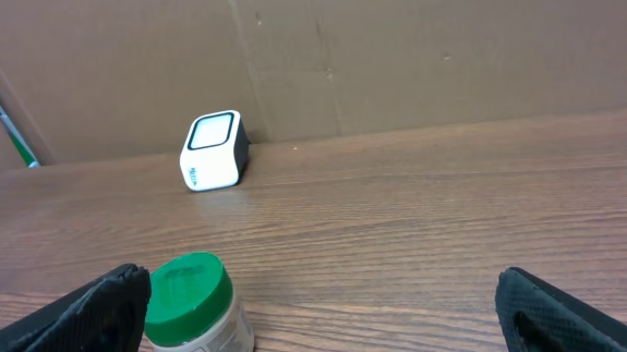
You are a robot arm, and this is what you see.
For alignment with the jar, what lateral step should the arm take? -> Close to 88 mm to the left.
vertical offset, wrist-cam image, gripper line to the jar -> Nudge it 129 mm down.
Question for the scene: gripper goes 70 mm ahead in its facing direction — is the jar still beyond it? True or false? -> True.
